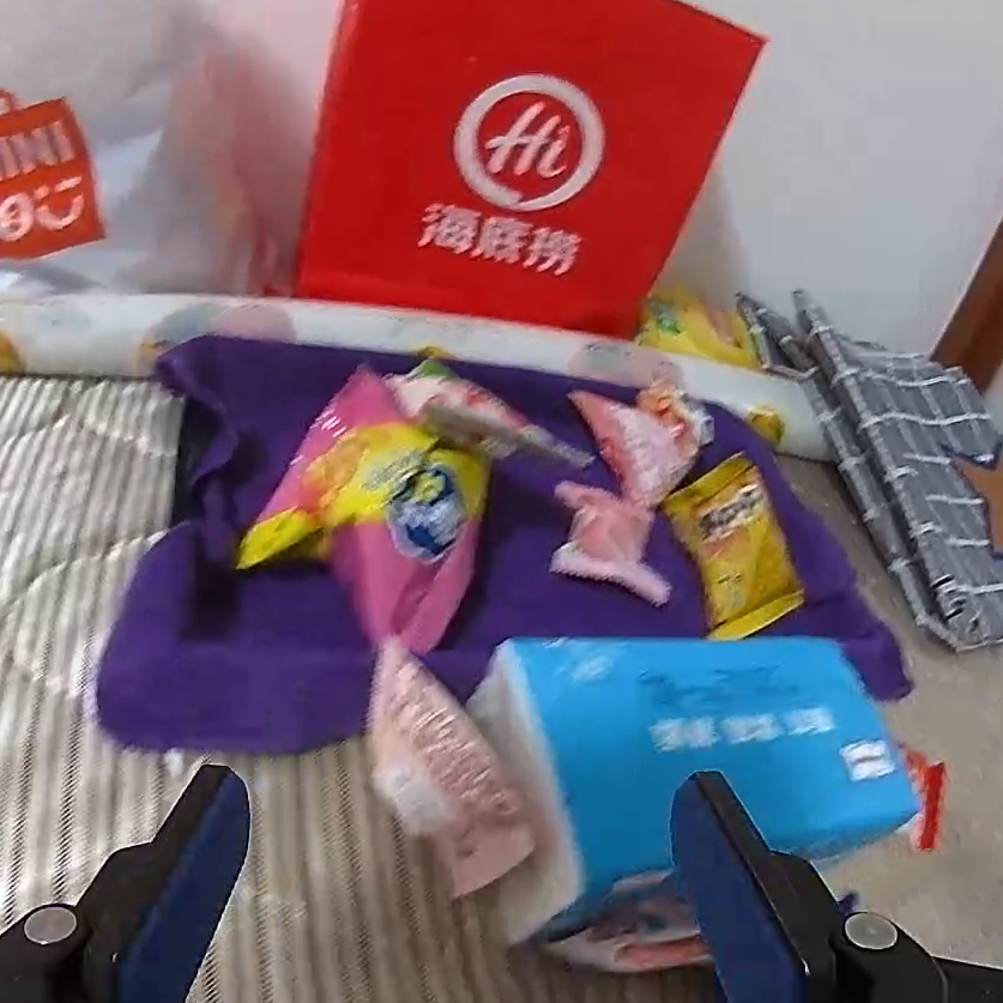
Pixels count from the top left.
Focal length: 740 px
The object referred to as the pale pink packet at pixel (442, 777) is roughly 3 in long.
Of the purple cloth and the red paper bag at pixel (521, 116), the lower depth value goes to the purple cloth.
Depth-wise, of the yellow packet at pixel (721, 517) and the pale pink packet at pixel (442, 777), the nearer is the pale pink packet.
